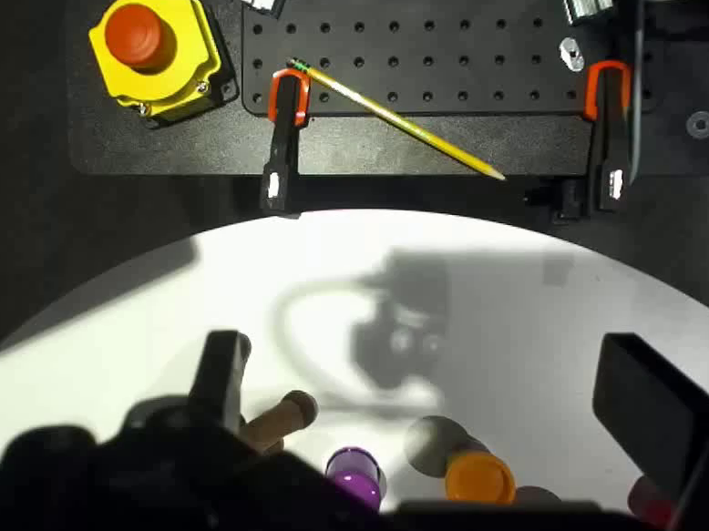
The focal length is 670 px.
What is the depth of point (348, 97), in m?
0.505
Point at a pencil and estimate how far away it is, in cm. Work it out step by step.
Position in the image: (400, 121)
Opposite edges: (288, 60), (504, 179)
Size in pixels = sqrt((504 - 288)^2 + (179 - 60)^2) = 247 px
True size ≈ 18.5 cm
Distance = focal length * true size / size in pixels = 670 * 18.5 / 247 = 50.2 cm
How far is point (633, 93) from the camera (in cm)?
47.4
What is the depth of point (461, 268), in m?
0.547
